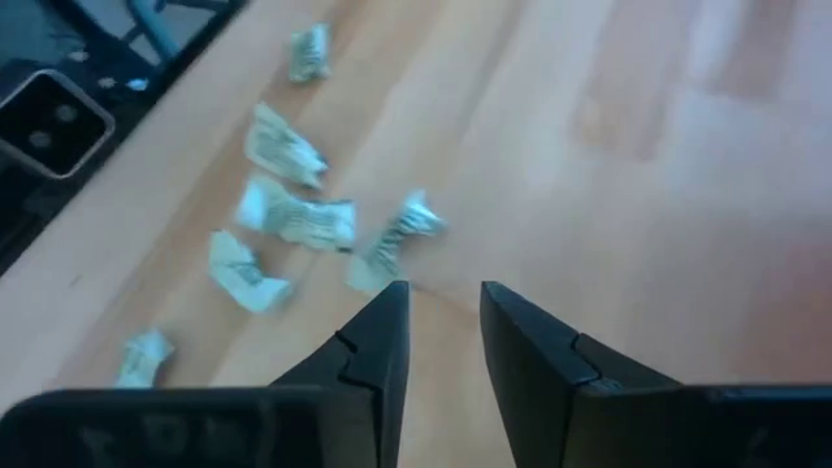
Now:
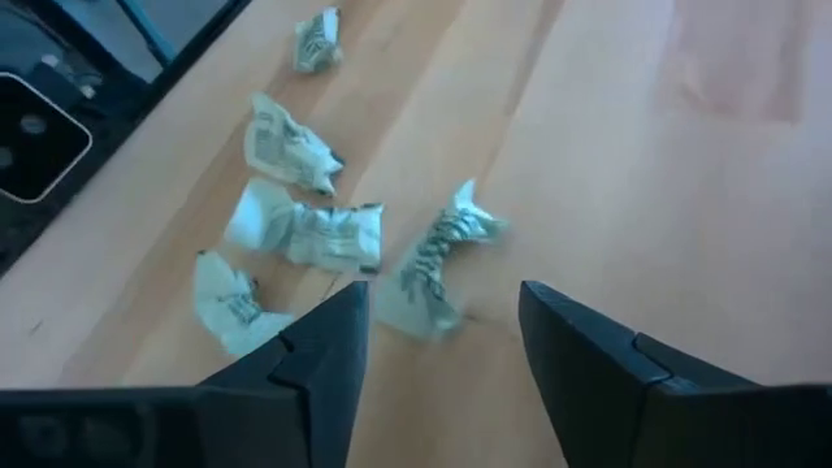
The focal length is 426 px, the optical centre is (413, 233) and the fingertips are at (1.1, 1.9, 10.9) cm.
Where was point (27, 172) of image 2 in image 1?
[60, 152]
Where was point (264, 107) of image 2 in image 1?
[266, 116]
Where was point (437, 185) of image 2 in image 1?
[397, 188]
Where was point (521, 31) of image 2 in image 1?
[476, 64]
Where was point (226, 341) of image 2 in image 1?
[238, 296]
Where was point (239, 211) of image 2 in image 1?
[246, 200]
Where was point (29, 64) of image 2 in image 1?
[57, 59]
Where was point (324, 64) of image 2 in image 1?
[313, 77]
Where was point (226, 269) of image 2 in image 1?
[235, 244]
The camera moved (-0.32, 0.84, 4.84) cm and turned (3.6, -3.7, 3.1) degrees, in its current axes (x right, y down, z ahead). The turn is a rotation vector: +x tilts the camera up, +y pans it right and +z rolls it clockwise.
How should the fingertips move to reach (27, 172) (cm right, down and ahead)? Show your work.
Same point in image 1: (60, 152)
Lens distortion: small
With the camera's turn undone = (60, 152) rotated by (-3.6, 3.7, -3.1) degrees = (104, 200)
Parallax in x = 104 - 27 = 77 px
Pixels from centre = 104 - 413 = -309 px
Depth = (focal length * move right - pixels from centre * move ahead) / parallax = (426 * (-0.32) - (-309) * 4.84) / 77 = (-136.32 - (-1495.56)) / 77 = 1359.24 / 77 = 17.7 cm
Right of the camera ~ -16.3 cm
Down from the camera ~ -2.6 cm
Offset = (right, down, depth) - fingertips = (-16.3, -2.6, 17.7) - (1.1, 1.9, 10.9) = (-17.4, -4.5, 6.8) cm
Between the fingers? no
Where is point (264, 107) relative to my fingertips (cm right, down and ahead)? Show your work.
Same point in image 1: (266, 116)
Lens distortion: small
With the camera's turn undone = (266, 116) rotated by (-3.6, 3.7, -3.1) degrees = (293, 153)
Parallax in y = 153 - 107 = 46 px
Pixels from centre = 153 - 233 = -80 px
Depth = (focal length * move down - pixels from centre * move ahead) / parallax = (426 * 0.84 - (-80) * 4.84) / 46 = (357.84 - (-387.2)) / 46 = 745.04 / 46 = 16.2 cm
Right of the camera = (x - centre x) * depth / focal length = (264 - 413) * 16.2 / 426 = -5.7 cm
Down from the camera = (y - centre y) * depth / focal length = (107 - 233) * 16.2 / 426 = -4.8 cm
Offset = (right, down, depth) - fingertips = (-5.7, -4.8, 16.2) - (1.1, 1.9, 10.9) = (-6.8, -6.7, 5.3) cm
Between the fingers? no
